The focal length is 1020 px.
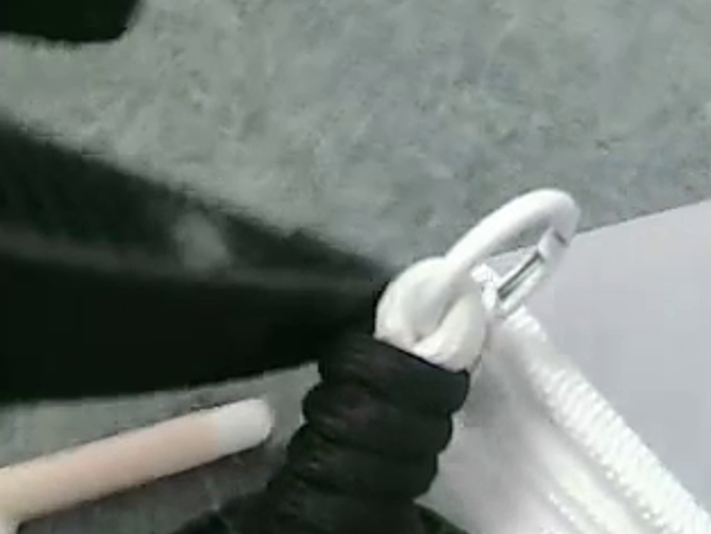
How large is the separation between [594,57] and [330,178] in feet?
0.428

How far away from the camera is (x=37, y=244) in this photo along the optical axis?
0.310 ft

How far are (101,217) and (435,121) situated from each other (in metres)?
0.262

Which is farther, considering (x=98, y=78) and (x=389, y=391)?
(x=98, y=78)

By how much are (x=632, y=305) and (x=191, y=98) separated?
156 millimetres

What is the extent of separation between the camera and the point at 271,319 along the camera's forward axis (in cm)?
11.9

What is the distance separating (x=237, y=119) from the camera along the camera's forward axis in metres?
0.333

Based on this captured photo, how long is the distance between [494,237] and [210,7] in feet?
0.807

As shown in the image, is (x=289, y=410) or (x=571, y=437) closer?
(x=571, y=437)

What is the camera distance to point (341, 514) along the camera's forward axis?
122mm

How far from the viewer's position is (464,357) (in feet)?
0.419

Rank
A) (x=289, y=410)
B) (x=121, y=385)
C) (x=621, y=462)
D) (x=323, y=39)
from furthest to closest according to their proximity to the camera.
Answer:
(x=323, y=39) > (x=289, y=410) > (x=621, y=462) > (x=121, y=385)

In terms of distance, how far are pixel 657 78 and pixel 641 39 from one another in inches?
0.81

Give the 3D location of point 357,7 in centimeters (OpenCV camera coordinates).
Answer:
(0.1, -9.4, 37.8)

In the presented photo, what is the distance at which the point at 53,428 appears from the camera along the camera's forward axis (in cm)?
25.2

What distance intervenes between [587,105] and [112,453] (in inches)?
8.73

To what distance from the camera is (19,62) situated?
324mm

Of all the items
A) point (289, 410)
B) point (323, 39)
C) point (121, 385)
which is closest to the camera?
point (121, 385)

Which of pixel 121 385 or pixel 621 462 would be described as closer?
pixel 121 385

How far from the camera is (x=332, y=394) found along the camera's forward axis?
0.410 ft

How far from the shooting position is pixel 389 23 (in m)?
0.378

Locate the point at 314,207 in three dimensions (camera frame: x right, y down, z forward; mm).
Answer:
(-13, -18, 320)

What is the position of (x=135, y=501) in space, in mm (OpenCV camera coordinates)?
(-53, 56, 245)
